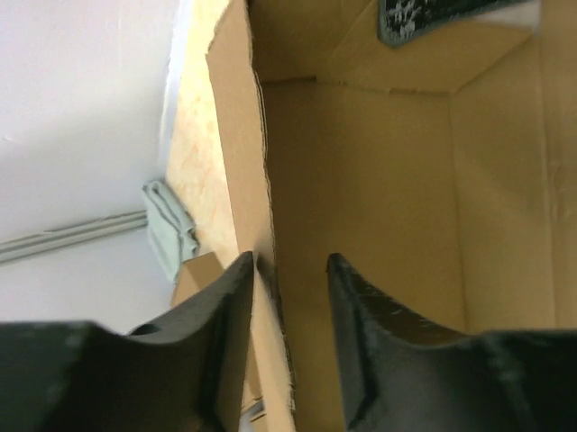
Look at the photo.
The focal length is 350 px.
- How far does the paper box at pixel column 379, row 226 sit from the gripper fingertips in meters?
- 0.078 m
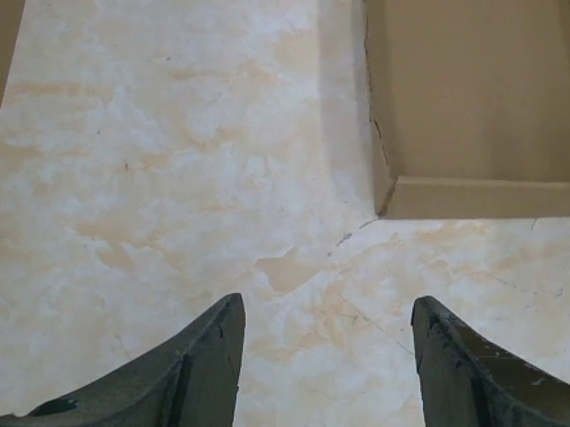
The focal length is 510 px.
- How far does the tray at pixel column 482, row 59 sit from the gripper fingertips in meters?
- 0.328 m
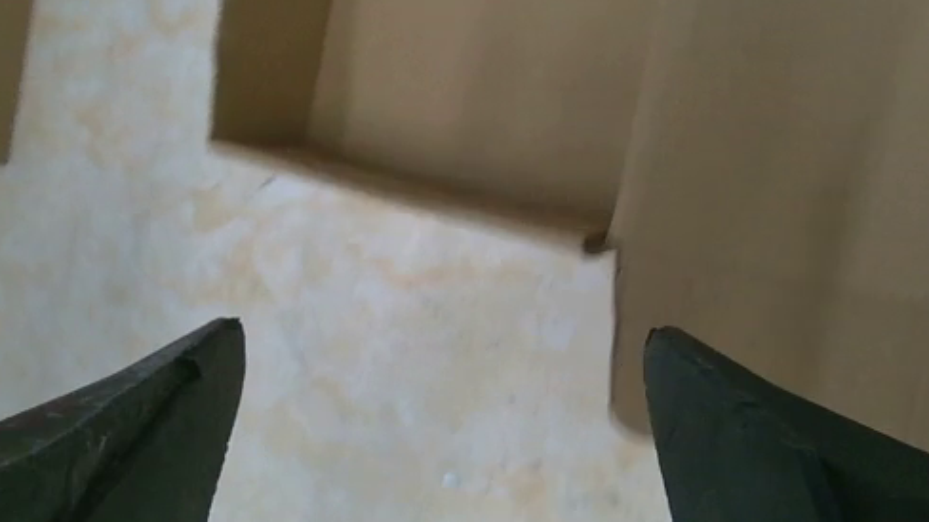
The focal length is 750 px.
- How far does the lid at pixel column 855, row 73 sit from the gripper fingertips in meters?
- 0.145 m
